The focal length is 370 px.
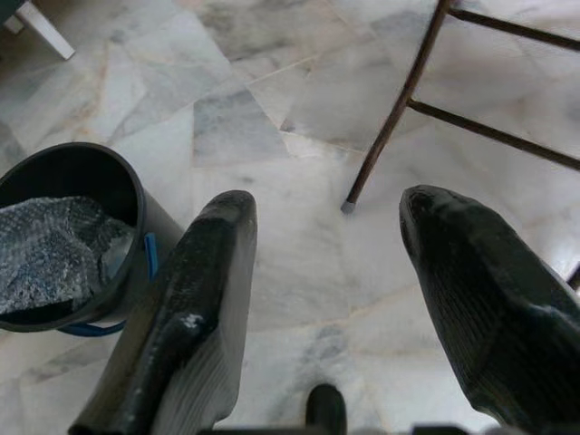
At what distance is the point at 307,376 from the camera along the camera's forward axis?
69.2 centimetres

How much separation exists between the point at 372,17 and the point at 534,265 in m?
1.04

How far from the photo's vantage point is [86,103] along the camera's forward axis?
1.00 metres

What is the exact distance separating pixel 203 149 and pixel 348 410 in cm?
64.8

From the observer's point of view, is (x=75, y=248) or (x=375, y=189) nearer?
(x=75, y=248)

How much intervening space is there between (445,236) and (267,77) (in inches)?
36.98

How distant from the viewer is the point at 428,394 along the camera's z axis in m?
0.65

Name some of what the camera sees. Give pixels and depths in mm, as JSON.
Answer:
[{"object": "bin", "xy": [137, 194], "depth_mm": 549}]

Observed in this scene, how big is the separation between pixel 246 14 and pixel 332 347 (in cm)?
88.8

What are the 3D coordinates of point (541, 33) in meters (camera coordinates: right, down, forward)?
(0.537, -0.377, 0.762)

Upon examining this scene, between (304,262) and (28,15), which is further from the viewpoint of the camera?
(28,15)

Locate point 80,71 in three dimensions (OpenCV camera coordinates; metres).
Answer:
(-0.581, -0.404, 1.038)

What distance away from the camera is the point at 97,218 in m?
0.73

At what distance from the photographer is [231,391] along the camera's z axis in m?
0.07

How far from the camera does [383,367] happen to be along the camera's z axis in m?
0.68

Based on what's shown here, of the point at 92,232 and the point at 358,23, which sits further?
the point at 358,23

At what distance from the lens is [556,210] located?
742 millimetres

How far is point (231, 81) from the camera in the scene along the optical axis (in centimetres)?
95.2
